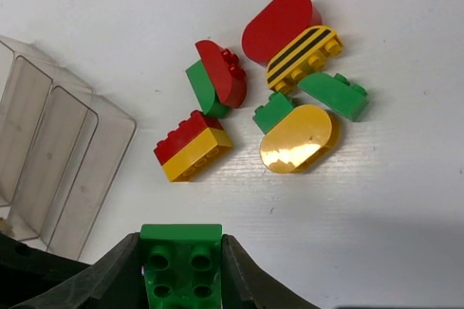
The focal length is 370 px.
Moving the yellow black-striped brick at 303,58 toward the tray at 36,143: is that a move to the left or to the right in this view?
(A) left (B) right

A

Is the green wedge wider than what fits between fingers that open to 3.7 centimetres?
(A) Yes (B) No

B

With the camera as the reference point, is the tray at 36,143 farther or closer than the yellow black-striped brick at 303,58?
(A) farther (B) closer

A

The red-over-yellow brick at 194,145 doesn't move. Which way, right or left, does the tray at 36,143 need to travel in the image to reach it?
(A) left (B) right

B

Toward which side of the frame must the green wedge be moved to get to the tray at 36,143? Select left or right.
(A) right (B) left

B

